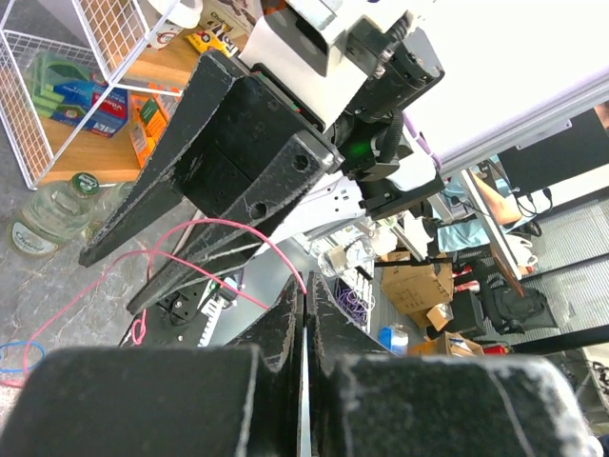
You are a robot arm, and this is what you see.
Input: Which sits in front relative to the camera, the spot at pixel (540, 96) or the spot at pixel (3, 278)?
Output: spot at pixel (3, 278)
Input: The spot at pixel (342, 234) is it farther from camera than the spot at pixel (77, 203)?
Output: Yes
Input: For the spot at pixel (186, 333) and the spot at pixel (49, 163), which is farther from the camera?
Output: spot at pixel (186, 333)
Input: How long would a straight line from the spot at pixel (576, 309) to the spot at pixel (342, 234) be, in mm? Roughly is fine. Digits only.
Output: 3562
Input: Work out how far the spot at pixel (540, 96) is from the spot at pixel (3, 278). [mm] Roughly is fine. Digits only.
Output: 868
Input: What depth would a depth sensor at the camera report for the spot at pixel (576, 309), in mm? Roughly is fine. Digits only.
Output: 3473
